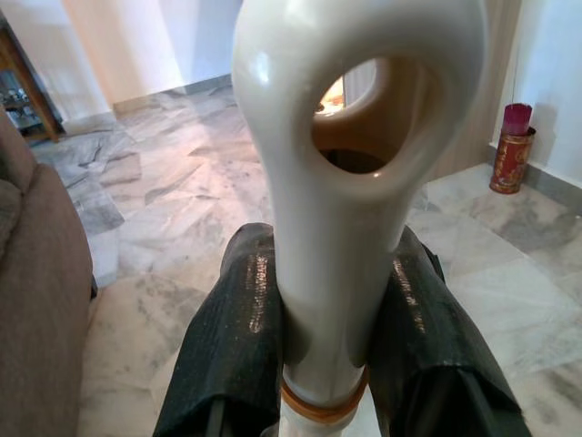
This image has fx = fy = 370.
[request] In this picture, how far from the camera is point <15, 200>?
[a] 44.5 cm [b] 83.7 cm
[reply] b
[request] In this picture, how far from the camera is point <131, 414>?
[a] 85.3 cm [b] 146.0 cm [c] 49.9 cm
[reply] a
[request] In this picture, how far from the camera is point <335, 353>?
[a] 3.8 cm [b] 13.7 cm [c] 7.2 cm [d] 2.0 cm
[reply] c
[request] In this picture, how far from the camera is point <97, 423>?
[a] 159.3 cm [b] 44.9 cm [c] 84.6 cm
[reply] c
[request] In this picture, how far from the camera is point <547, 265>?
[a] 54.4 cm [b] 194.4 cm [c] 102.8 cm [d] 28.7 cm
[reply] c
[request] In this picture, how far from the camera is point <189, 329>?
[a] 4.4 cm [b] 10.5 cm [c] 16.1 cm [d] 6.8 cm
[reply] d
